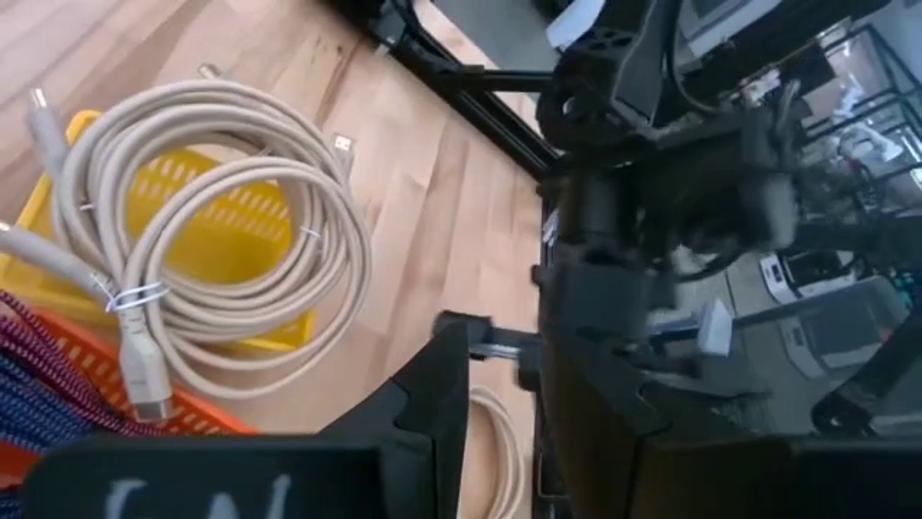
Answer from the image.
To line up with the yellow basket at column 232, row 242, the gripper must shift left.
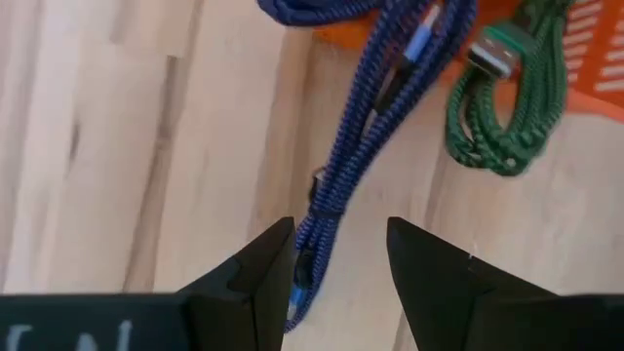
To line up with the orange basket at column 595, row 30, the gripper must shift right.
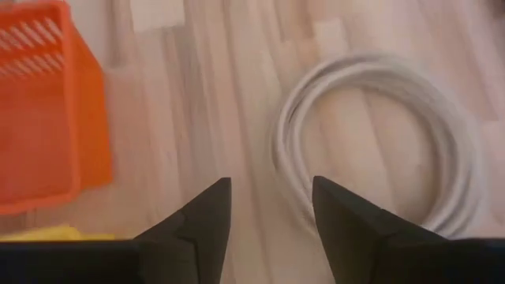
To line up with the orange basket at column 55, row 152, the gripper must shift left.
